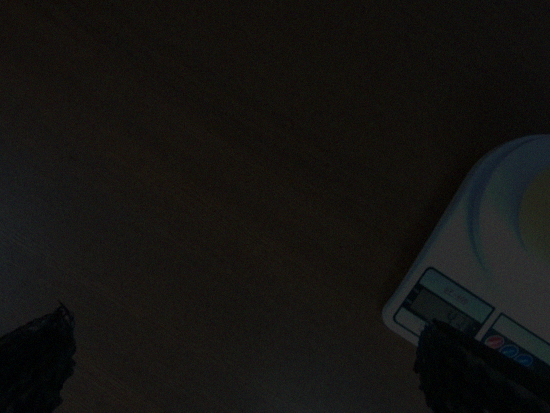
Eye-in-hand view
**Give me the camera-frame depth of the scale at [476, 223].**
30.1 cm

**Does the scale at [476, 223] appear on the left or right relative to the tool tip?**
right

